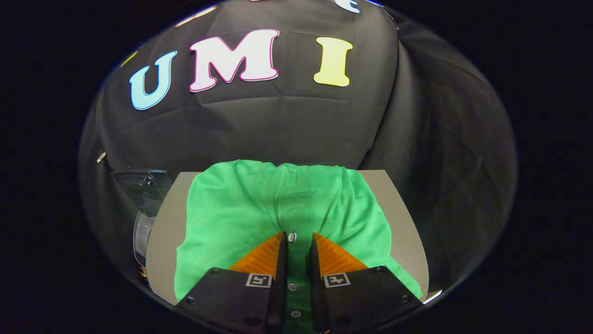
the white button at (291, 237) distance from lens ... 132 millimeters
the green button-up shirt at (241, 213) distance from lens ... 151 millimeters
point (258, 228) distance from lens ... 141 millimeters
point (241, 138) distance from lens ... 617 millimeters
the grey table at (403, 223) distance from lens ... 177 millimeters
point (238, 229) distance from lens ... 138 millimeters
